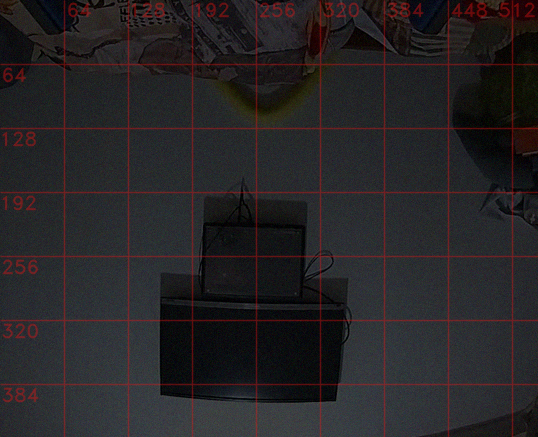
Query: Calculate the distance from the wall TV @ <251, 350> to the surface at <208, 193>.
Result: approx. 0.7 m
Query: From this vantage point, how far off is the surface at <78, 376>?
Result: approx. 1.6 m
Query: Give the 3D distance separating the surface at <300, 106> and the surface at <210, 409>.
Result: approx. 1.4 m
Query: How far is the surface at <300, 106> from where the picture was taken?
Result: approx. 1.6 m
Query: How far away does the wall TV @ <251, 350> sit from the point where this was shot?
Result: approx. 1.5 m
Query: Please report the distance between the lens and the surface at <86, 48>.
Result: approx. 0.8 m
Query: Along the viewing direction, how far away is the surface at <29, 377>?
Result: approx. 1.6 m
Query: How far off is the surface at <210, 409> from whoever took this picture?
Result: approx. 1.6 m
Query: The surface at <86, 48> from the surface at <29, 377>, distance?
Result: approx. 1.6 m
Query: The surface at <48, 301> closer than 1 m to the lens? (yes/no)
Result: no
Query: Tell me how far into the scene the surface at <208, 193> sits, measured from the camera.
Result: approx. 1.6 m
